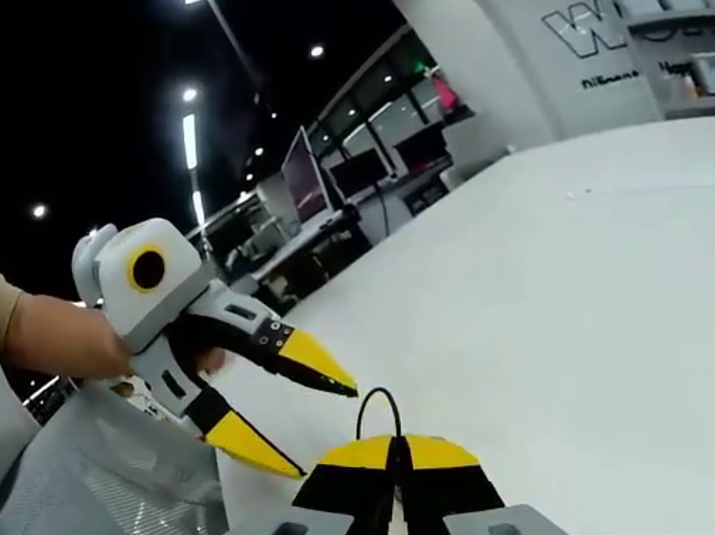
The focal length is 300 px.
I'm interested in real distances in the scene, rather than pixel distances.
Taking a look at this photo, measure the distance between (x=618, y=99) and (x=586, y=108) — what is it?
0.442 ft

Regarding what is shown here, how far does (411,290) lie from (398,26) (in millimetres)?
3298

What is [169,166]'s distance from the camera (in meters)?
3.00

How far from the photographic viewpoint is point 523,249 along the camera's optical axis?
1.015 feet

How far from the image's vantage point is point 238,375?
455 millimetres

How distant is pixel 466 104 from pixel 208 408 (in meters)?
2.61

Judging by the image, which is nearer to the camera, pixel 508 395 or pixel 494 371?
pixel 508 395

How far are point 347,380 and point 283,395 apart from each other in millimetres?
209

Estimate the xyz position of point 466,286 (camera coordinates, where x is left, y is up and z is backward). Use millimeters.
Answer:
(-119, -21, -311)

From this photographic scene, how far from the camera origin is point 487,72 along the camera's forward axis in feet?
5.82

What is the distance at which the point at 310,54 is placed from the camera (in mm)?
2685

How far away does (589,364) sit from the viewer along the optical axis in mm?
135

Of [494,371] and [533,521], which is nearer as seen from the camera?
[533,521]

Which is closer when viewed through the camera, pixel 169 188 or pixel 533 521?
pixel 533 521

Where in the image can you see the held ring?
(377, 415)

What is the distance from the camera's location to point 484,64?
5.696ft

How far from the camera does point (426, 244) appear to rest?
0.52 metres

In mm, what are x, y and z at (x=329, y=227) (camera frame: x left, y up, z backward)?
(71, 99, -732)
